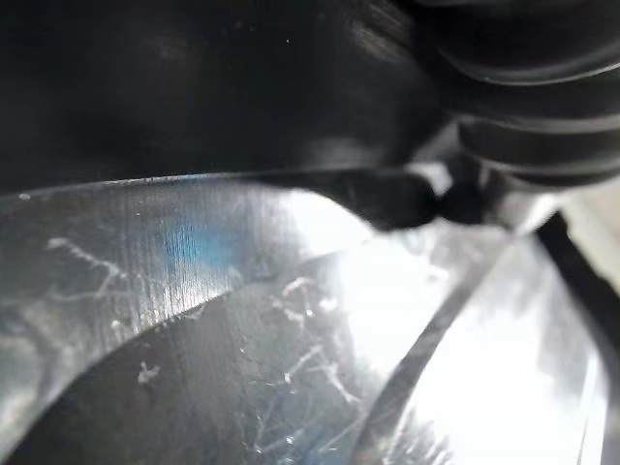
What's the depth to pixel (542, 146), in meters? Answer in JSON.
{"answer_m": 0.070}
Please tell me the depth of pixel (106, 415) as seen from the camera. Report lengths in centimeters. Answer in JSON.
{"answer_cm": 6.6}
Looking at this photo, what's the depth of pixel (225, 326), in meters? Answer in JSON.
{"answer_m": 0.079}
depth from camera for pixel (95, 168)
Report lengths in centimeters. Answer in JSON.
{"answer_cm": 7.1}
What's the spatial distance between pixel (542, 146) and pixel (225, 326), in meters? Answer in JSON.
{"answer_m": 0.091}
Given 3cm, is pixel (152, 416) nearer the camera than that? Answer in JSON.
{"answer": false}
